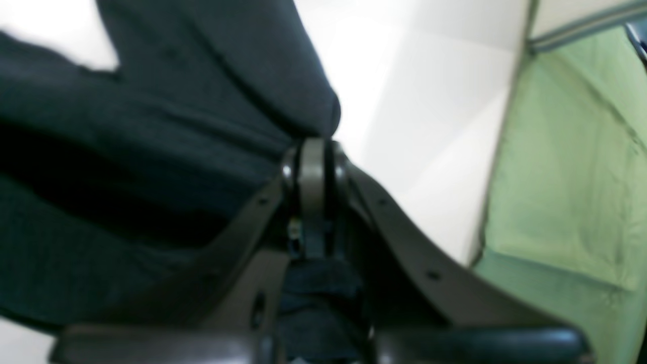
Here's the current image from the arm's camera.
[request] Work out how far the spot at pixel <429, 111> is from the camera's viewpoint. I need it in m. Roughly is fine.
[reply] approximately 0.28 m
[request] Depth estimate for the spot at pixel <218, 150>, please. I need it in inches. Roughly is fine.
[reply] approximately 7 in
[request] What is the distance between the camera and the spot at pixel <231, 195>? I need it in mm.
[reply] approximately 178 mm
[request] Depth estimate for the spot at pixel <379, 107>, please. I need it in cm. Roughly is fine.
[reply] approximately 25 cm
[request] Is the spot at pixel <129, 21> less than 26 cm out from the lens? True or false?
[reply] true
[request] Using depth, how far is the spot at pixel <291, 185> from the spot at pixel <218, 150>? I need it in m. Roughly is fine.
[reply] approximately 0.10 m
